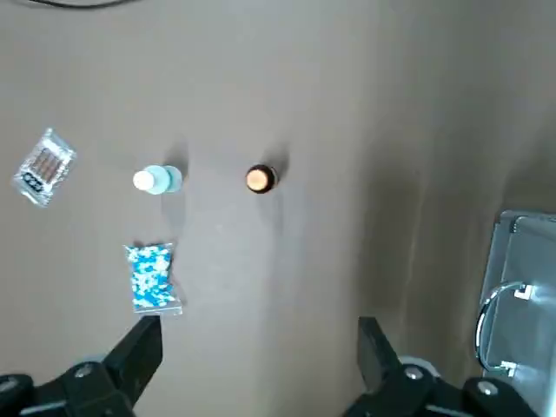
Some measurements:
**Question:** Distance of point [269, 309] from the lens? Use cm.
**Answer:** Its depth is about 61.1 cm.

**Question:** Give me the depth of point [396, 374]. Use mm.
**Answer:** Roughly 97 mm.

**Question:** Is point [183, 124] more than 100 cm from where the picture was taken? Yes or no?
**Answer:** No

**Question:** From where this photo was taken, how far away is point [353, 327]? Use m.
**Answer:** Point [353, 327] sits about 0.601 m away.

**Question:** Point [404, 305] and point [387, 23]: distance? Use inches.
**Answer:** It comes to 18.5 in.

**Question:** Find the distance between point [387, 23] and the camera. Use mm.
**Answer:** Looks like 535 mm.

